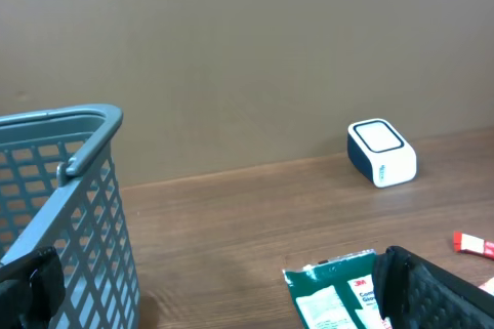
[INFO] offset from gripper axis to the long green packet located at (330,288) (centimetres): right: 13.8 / down: 28.1
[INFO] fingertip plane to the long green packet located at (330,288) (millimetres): 231
